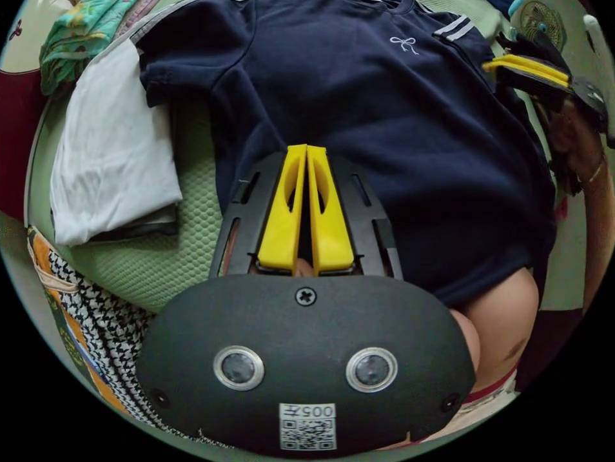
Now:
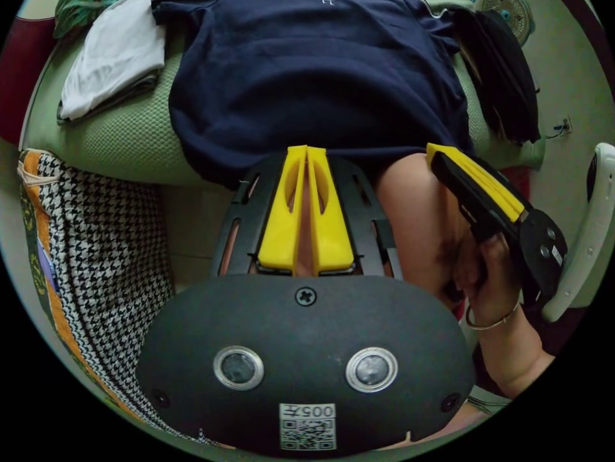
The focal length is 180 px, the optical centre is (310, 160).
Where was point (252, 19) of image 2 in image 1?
[321, 90]
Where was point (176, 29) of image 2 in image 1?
[185, 107]
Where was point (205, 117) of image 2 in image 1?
hidden
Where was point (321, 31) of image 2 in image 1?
[427, 110]
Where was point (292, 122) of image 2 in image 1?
[417, 280]
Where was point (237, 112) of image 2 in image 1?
hidden
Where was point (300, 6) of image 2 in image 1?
[385, 60]
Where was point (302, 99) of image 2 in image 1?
[428, 246]
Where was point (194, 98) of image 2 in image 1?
hidden
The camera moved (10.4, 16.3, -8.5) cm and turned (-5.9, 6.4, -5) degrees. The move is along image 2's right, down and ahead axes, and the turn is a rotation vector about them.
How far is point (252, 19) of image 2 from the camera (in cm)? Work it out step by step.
Same point in image 1: (321, 90)
Lens distortion: too large to triangulate
Estimated depth: about 25.7 cm
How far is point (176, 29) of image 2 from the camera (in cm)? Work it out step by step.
Same point in image 1: (185, 107)
Lens distortion: too large to triangulate
Estimated depth: about 23.3 cm
